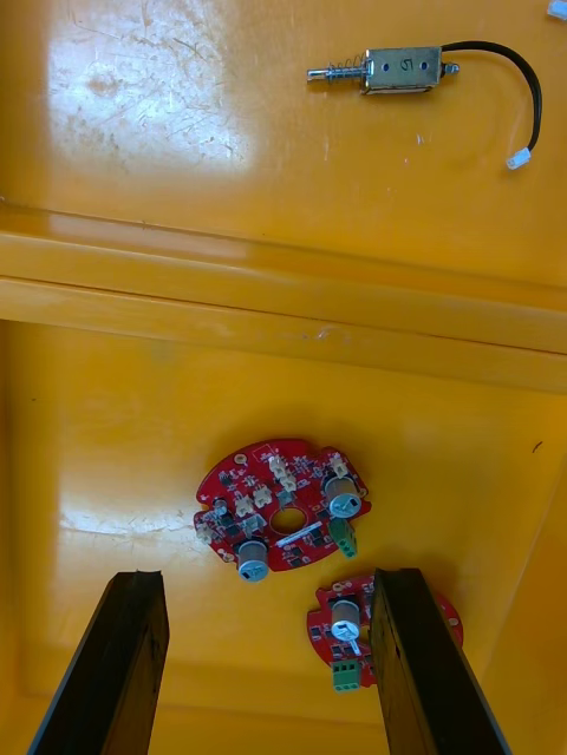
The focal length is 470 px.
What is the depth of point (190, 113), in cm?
20.1
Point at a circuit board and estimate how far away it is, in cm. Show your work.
Pixel: (241, 497)
Edge pixels: (196, 532), (359, 478)
Size in the image = √((359 - 196)² + (532 - 478)²) = 172 px
Physical size ≈ 9.2 cm
Depth = focal length · physical size / size in the image = 470 · 9.2 / 172 = 25.1 cm
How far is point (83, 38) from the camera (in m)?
0.19
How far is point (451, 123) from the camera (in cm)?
20.2
